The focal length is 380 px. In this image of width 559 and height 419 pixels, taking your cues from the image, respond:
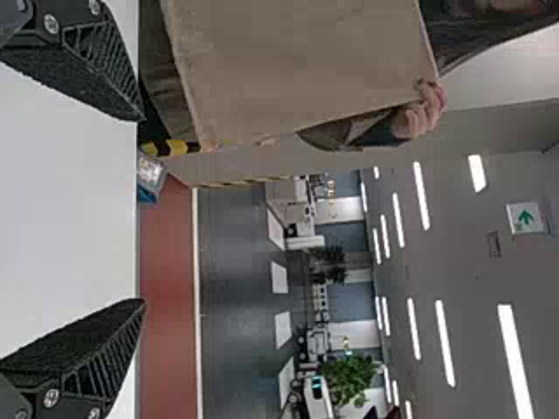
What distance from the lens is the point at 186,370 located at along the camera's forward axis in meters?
2.695

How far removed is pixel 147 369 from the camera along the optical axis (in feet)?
7.162

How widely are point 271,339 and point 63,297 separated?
19.156ft

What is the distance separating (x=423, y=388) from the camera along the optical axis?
767.2 centimetres

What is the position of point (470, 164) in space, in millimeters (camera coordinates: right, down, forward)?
(2149, -500, 4165)

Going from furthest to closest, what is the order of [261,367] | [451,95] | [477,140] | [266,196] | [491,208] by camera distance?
[266,196]
[261,367]
[491,208]
[477,140]
[451,95]

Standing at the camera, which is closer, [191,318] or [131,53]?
[131,53]

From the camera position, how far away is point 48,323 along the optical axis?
0.357 meters

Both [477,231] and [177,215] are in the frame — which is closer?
[177,215]

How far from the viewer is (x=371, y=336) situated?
11968 mm

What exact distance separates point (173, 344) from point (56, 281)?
2385mm

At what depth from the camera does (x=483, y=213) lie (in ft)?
12.902

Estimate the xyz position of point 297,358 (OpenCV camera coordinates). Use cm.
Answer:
(42.6, 340.3, 862.6)

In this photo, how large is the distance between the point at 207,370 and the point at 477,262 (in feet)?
10.276

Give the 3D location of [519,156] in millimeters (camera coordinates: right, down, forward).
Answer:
(2002, -444, 3068)

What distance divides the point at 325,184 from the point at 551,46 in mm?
10491

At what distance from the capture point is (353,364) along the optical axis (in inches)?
343.66

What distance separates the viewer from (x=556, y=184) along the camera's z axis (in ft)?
8.529

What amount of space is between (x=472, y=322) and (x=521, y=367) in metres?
1.256

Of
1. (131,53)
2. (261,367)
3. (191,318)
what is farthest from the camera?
(261,367)

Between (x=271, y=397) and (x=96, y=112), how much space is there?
221.66 inches

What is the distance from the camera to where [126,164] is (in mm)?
517

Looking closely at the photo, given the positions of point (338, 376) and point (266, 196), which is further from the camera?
point (338, 376)
